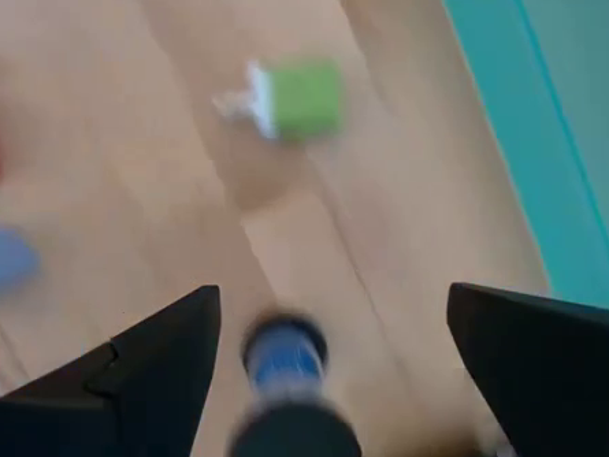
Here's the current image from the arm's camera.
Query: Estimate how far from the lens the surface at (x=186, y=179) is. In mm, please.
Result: approx. 231 mm
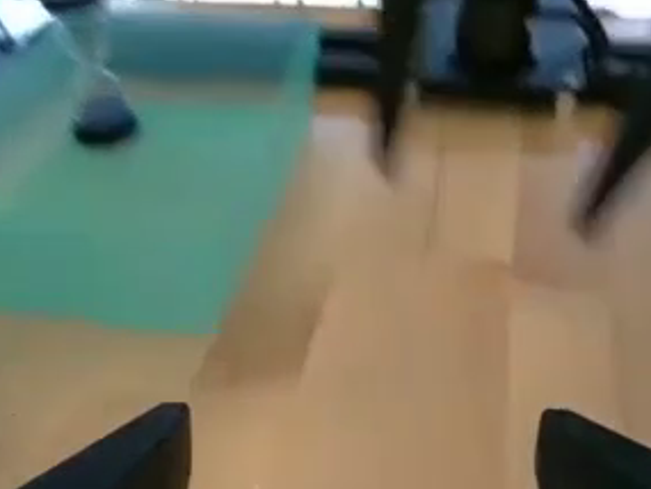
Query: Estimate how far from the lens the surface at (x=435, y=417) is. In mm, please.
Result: approx. 319 mm
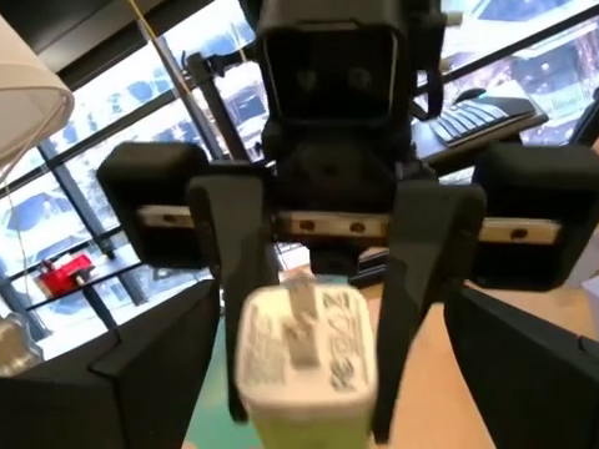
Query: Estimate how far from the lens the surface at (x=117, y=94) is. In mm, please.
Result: approx. 3456 mm
